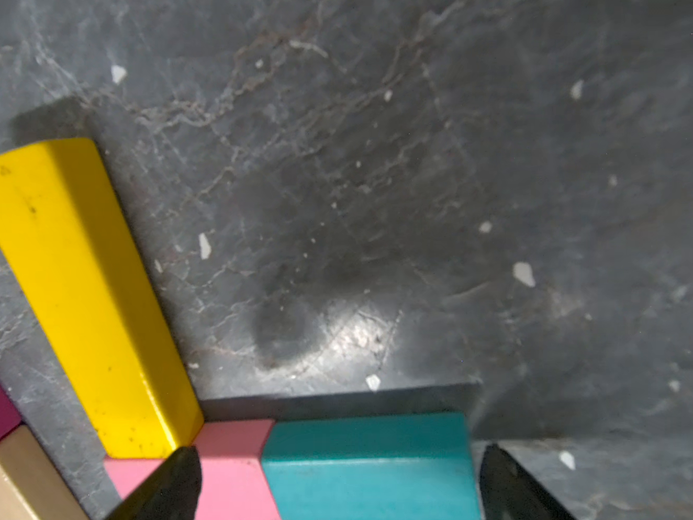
Counting only the direction the gripper points, the pink block at <235, 491> is ahead of the jaw tips by 0.7 centimeters.
To aim the arm at the pink block at <235, 491>, jog it 3.6 centimeters to the left and 2.3 centimeters down.
The TCP reaches the teal block at <371, 475> after a tool-frame translation of 0.6 centimeters to the right, 0.5 centimeters down and 0.0 centimeters back.
